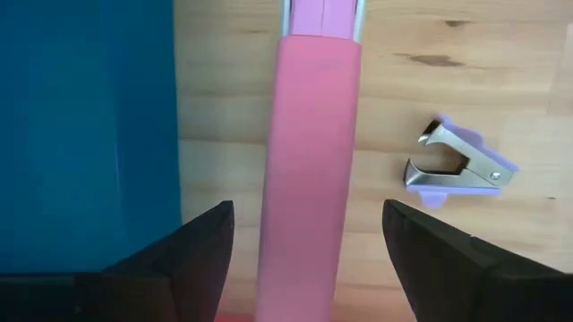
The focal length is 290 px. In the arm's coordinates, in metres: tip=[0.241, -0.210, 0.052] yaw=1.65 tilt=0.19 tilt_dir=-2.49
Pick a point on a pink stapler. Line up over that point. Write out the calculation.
Pink stapler: pixel (312, 153)
Where the gripper would land: (312, 205)
Error right in the image ~ 0.000 m
Error up in the image ~ 0.020 m
Image right, in the arm's axes = (cos(yaw), sin(yaw)) = (cos(1.65), sin(1.65)) = (-0.079, 0.997)
Image up, in the arm's axes = (-sin(yaw), cos(yaw)) = (-0.997, -0.079)
Move = error right * image right + error up * image up = 0.000 * (-0.079, 0.997) + 0.020 * (-0.997, -0.079) = (-0.020, -0.002) m
Target = tip + move = (0.241, -0.210) + (-0.020, -0.002) = (0.221, -0.212) m
Distance to move = sqrt((-0.020)**2 + (-0.002)**2) = 0.02010 m
Already lined up (within 0.02 m)? 0.02010 >= 0.02, so no
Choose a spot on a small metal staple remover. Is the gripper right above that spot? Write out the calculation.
Small metal staple remover: pixel (483, 170)
Where the gripper would land: (312, 205)
Error right in the image ~ 0.089 m
Error up in the image ~ 0.006 m
Image right, in the arm's axes = (cos(yaw), sin(yaw)) = (cos(1.65), sin(1.65)) = (-0.079, 0.997)
Image up, in the arm's axes = (-sin(yaw), cos(yaw)) = (-0.997, -0.079)
Move = error right * image right + error up * image up = 0.089 * (-0.079, 0.997) + 0.006 * (-0.997, -0.079) = (-0.013, 0.088) m
Target = tip + move = (0.241, -0.210) + (-0.013, 0.088) = (0.228, -0.122) m
Distance to move = sqrt((-0.013)**2 + 0.088**2) = 0.089 m
Lined up (within 0.02 m)? 0.089 >= 0.02, so no
